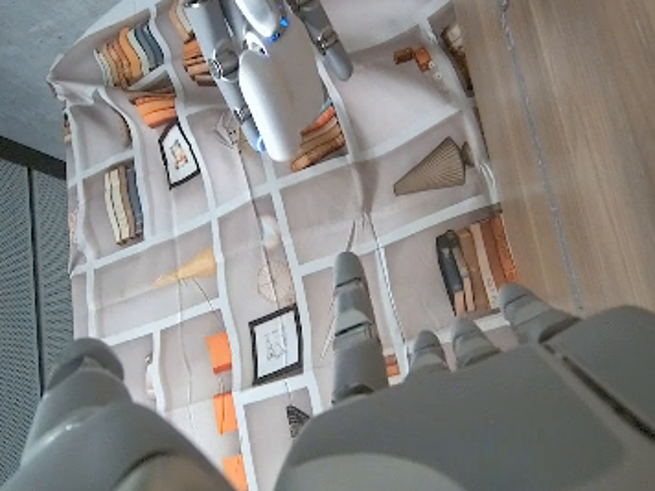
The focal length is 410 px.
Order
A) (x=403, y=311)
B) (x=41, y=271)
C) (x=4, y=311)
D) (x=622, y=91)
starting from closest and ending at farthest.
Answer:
(x=622, y=91) → (x=403, y=311) → (x=4, y=311) → (x=41, y=271)

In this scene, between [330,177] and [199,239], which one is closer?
[330,177]

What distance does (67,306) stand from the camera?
1622 millimetres

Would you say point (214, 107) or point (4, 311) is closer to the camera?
point (214, 107)

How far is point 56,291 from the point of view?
1.602 m

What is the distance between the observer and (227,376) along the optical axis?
73.1cm

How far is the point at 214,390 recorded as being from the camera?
0.730m

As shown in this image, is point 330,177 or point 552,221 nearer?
point 552,221

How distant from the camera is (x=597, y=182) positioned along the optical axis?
0.258 m

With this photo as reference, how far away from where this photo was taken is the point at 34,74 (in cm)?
131.7

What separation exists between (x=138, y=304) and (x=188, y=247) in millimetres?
147

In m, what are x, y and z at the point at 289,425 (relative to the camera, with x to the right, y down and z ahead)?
(-0.061, 0.278, 0.672)

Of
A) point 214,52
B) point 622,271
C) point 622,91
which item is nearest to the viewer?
point 622,91

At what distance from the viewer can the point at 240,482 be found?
68.1 centimetres

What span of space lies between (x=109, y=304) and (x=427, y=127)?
27.28 inches

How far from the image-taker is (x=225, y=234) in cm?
77.5

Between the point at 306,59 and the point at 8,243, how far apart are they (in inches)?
65.41

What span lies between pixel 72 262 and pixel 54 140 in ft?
3.264

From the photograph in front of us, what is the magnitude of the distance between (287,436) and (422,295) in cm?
31.0

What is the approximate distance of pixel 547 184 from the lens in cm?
36.4

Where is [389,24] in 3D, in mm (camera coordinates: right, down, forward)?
(115, -366, 760)

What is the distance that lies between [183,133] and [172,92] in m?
0.132

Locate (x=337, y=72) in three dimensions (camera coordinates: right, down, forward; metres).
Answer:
(0.009, -0.119, 0.317)
